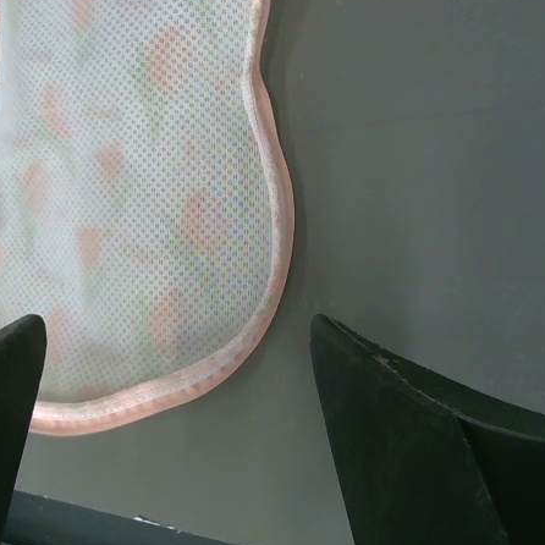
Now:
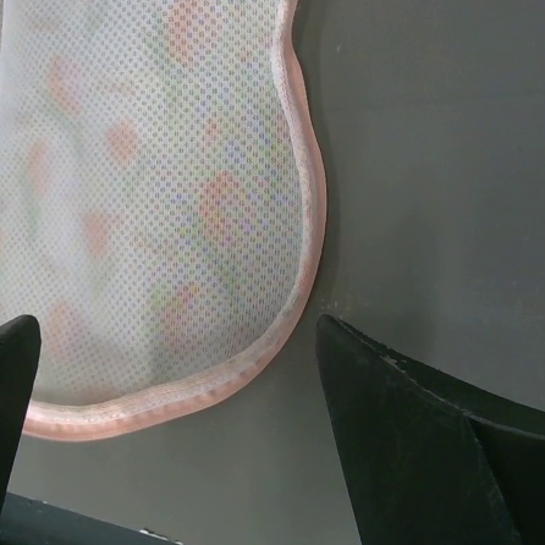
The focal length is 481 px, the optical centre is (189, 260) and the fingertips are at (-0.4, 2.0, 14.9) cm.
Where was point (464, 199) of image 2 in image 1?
[413, 208]
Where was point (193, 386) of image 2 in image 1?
[179, 381]
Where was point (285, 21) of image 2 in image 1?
[253, 54]
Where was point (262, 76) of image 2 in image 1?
[234, 102]
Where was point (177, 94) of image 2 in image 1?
[159, 119]
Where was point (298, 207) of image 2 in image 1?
[269, 218]
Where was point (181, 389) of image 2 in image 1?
[168, 384]
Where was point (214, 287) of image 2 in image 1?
[196, 292]
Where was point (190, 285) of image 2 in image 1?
[174, 290]
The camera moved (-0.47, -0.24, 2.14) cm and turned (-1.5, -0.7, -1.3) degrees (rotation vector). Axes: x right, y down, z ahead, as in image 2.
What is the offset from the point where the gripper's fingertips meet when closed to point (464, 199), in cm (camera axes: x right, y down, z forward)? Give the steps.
Same point in image 1: (413, 208)
Lens distortion: small
Without the rotation = (413, 208) rotated by (1.5, 0.7, 1.3) degrees = (422, 200)
Disparity in x = 422 − 464 = -42 px
Pixels from centre = 422 − 189 = 233 px
Depth = (focal length × move right − pixels from centre × move ahead) / disparity = (481 × (-0.47) − 233 × 2.14) / (-42) = (-226.07 − 498.62) / (-42) = -724.69 / (-42) = 17.3 cm
Right of the camera = (x − centre x) × depth / focal length = (464 − 189) × 17.3 / 481 = 9.9 cm
Down from the camera = (y − centre y) × depth / focal length = (199 − 260) × 17.3 / 481 = -2.2 cm
From the fingertips = (right, down, depth) − fingertips = (9.9, -2.2, 17.3) − (-0.4, 2.0, 14.9) = (10.3, -4.2, 2.4) cm
Would closing now pinch that exact spot? no
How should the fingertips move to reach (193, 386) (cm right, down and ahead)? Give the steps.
Same point in image 1: (179, 381)
Lens distortion: small
Without the rotation = (179, 381) rotated by (1.5, 0.7, 1.3) degrees = (182, 367)
Disparity in y = 367 − 386 = -19 px
Pixels from centre = 367 − 260 = 107 px
Depth = (focal length × move down − pixels from centre × move ahead) / disparity = (481 × (-0.24) − 107 × 2.14) / (-19) = (-115.44 − 228.98) / (-19) = -344.42 / (-19) = 18.1 cm
Right of the camera = (x − centre x) × depth / focal length = (193 − 189) × 18.1 / 481 = 0.2 cm
Down from the camera = (y − centre y) × depth / focal length = (386 − 260) × 18.1 / 481 = 4.7 cm
From the fingertips = (right, down, depth) − fingertips = (0.2, 4.7, 18.1) − (-0.4, 2.0, 14.9) = (0.6, 2.7, 3.2) cm
Would closing now pinch that exact spot? no
